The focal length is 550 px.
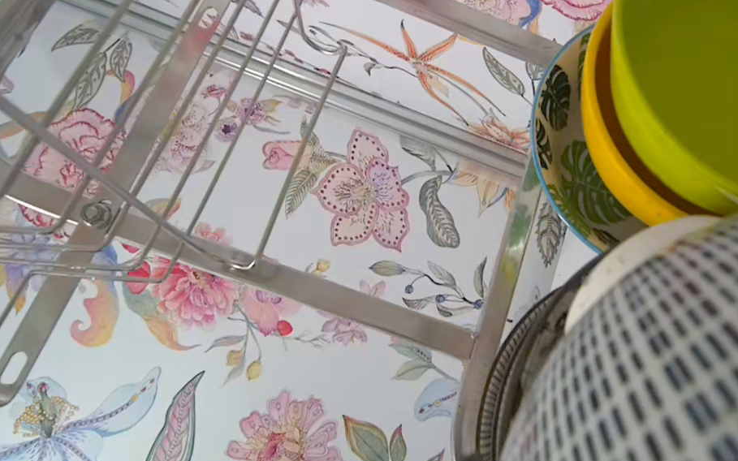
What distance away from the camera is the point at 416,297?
824mm

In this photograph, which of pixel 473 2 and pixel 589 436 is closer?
pixel 589 436

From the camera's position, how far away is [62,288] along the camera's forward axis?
0.864ft

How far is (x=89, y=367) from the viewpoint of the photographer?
84.1cm

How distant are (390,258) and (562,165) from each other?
0.605 metres

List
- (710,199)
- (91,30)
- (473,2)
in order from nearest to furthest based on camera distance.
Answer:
(710,199)
(473,2)
(91,30)

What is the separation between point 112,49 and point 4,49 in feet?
2.164

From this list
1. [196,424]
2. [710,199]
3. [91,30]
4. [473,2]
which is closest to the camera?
[710,199]

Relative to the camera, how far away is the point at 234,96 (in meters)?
0.878

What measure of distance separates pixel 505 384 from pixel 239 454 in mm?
692

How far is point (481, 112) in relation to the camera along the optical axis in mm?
736

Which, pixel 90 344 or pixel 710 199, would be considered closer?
pixel 710 199

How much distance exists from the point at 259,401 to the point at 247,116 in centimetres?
37.8

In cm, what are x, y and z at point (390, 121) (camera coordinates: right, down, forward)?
(3.9, -15.8, 84.0)

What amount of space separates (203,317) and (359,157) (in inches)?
11.68

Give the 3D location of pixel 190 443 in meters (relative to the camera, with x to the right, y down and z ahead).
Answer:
(-0.218, 0.257, 0.820)

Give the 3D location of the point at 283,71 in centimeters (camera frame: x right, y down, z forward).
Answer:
(-11.8, -22.5, 85.0)

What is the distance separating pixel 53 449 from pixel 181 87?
2.277 feet

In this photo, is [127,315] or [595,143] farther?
[127,315]

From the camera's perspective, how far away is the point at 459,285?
822 mm

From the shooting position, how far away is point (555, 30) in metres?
0.490

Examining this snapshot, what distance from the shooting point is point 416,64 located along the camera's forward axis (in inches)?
27.16

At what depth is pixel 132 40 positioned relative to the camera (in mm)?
896
